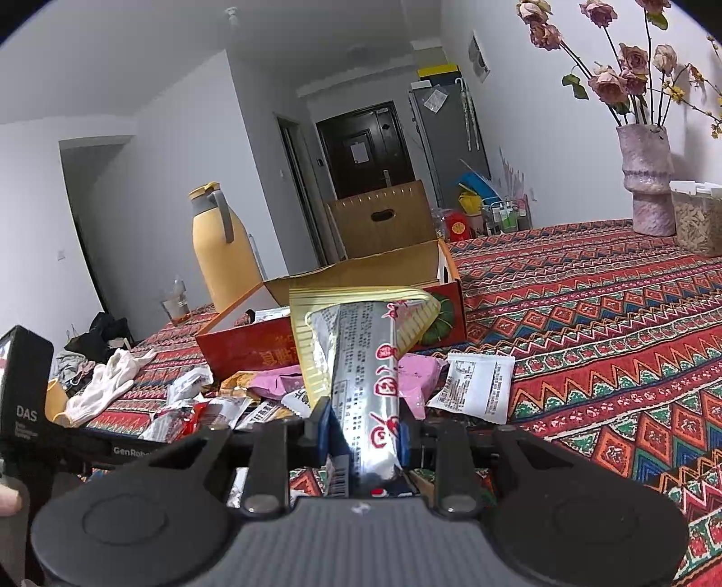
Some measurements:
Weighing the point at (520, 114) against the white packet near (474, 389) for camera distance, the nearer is the white packet near (474, 389).
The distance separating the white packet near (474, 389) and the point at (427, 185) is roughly 4.8 meters.
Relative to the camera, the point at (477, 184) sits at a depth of 2.5 meters.
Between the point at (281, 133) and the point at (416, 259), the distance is 3.6 meters.
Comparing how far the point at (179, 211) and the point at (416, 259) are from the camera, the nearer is the point at (416, 259).
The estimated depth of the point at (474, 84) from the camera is 2.1 meters.
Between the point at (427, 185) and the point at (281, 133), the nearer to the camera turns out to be the point at (281, 133).
